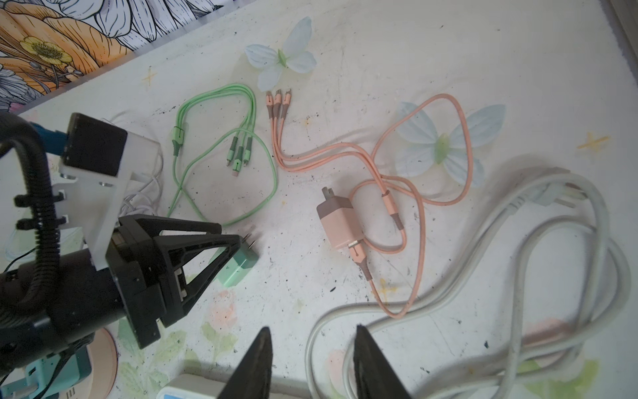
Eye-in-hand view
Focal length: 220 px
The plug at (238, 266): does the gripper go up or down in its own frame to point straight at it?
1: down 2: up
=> 1
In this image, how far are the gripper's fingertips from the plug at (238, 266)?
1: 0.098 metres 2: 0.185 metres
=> 2
